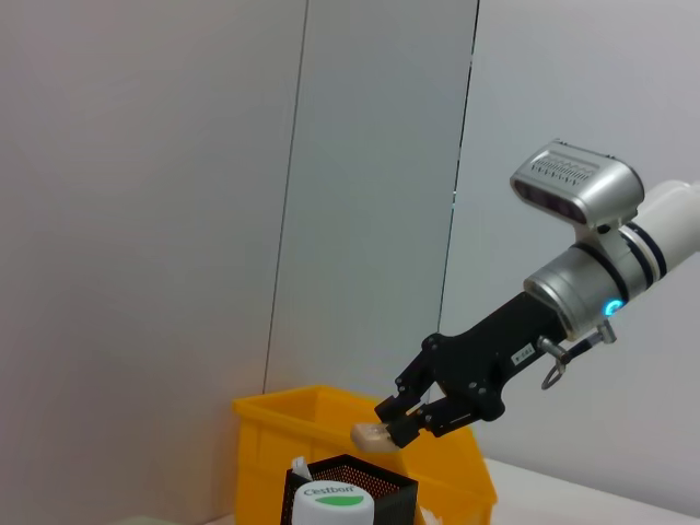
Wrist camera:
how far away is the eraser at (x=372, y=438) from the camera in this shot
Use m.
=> 0.499m
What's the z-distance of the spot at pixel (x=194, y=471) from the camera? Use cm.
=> 61.3cm
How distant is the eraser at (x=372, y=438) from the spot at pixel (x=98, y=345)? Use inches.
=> 8.6in
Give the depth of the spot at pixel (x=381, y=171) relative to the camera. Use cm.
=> 82.5cm
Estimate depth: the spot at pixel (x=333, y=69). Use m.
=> 0.718m
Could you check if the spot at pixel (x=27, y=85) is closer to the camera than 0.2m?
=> no
